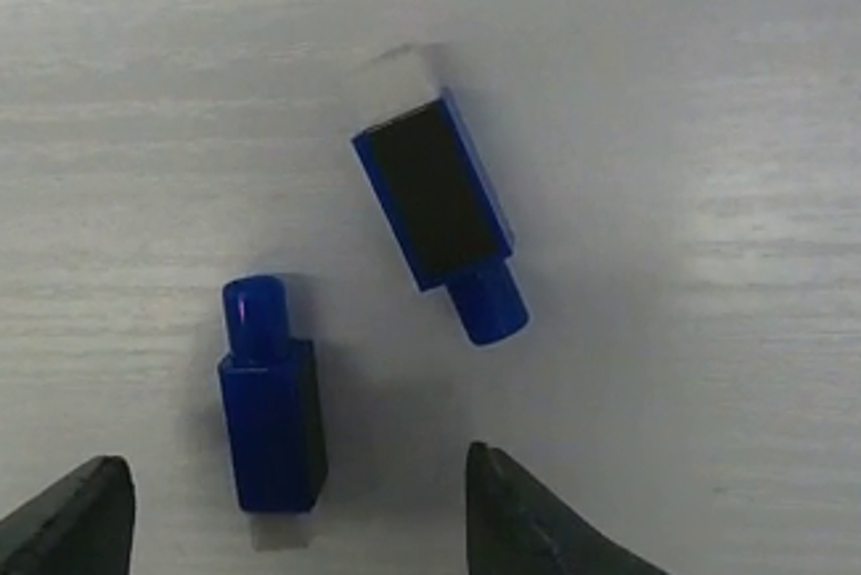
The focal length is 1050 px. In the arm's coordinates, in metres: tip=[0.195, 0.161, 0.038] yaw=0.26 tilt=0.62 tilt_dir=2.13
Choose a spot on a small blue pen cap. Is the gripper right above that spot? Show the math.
Small blue pen cap: at (266, 374)
Going straight down, the gripper lands at: (298, 476)
Offset right in the picture ~ -0.004 m
Offset up in the picture ~ 0.015 m
Picture right, in the arm's axes = (cos(yaw), sin(yaw)) = (cos(0.26), sin(0.26)) = (0.966, 0.257)
Picture up, in the arm's axes = (-sin(yaw), cos(yaw)) = (-0.257, 0.966)
Move = offset right * picture right + offset up * picture up = -0.004 * (0.966, 0.257) + 0.015 * (-0.257, 0.966) = (-0.008, 0.013) m
New position = tip + move = (0.195, 0.161) + (-0.008, 0.013) = (0.187, 0.174) m
Length of the move = sqrt((-0.008)**2 + 0.013**2) = 0.015 m
Lined up (within 0.02 m)? 0.015 < 0.02, so yes
